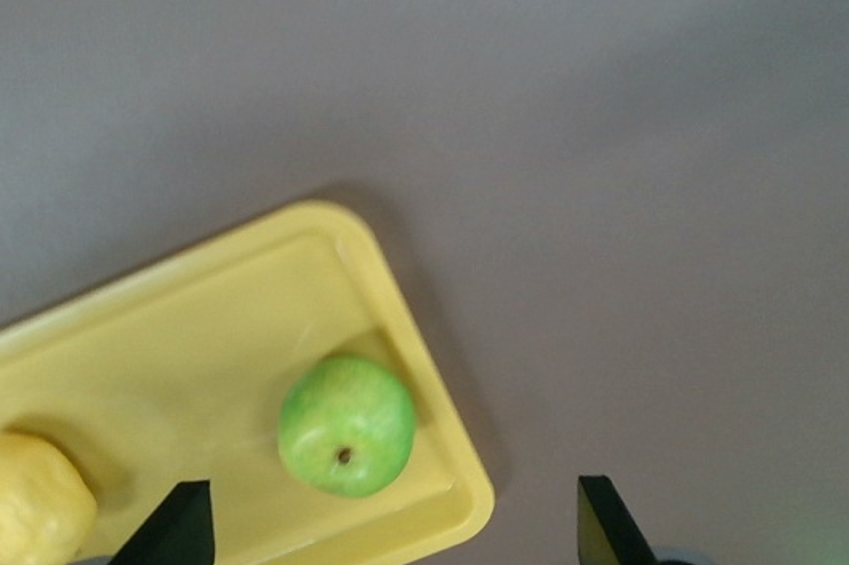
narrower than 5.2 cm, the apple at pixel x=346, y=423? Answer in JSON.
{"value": false}

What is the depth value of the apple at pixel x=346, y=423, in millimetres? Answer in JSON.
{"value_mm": 341}

